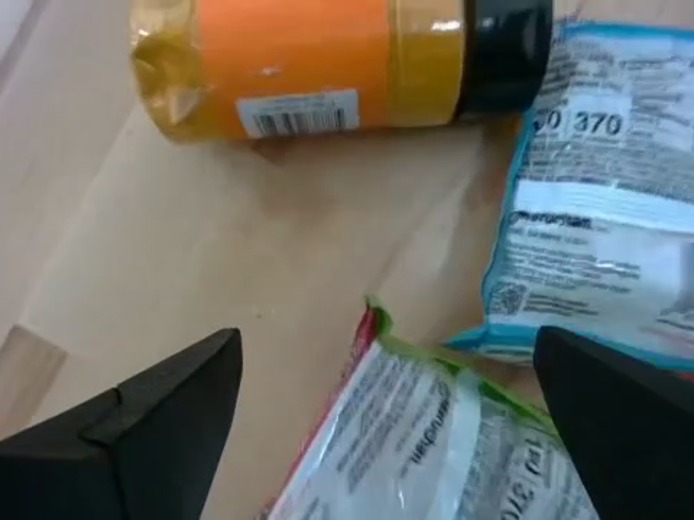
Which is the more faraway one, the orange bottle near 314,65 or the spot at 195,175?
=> The spot at 195,175.
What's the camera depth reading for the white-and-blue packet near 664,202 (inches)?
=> Roughly 5.2 inches.
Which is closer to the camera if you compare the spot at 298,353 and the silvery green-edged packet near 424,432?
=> The silvery green-edged packet near 424,432.
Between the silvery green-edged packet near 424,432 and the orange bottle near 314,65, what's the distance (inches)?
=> Roughly 4.1 inches.
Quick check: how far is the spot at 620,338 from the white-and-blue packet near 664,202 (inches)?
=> Roughly 1.6 inches.
